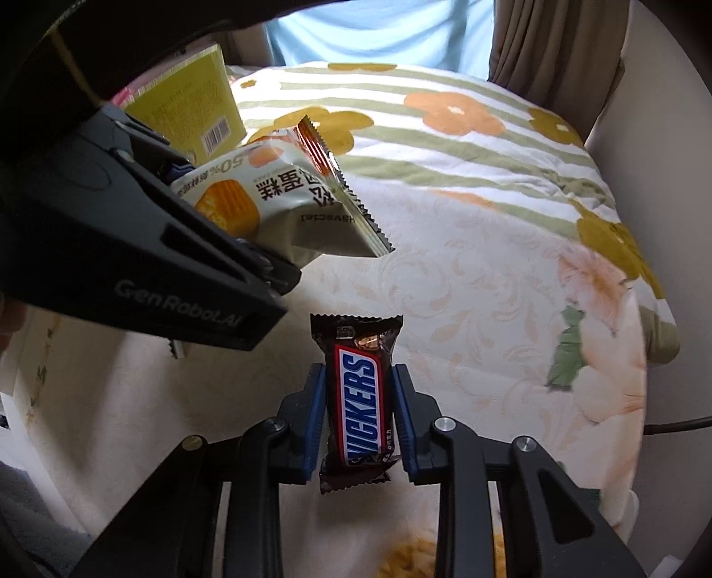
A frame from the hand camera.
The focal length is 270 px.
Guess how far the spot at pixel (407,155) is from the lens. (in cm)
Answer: 50.4 centimetres.
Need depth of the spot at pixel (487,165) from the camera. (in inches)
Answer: 19.4 inches.
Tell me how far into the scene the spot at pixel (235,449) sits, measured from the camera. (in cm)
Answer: 6.7 centimetres.
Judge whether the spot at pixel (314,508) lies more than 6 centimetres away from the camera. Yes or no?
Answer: Yes.
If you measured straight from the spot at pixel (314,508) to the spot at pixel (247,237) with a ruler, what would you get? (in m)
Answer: 0.137 metres.
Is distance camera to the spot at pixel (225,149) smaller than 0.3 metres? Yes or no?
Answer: Yes.
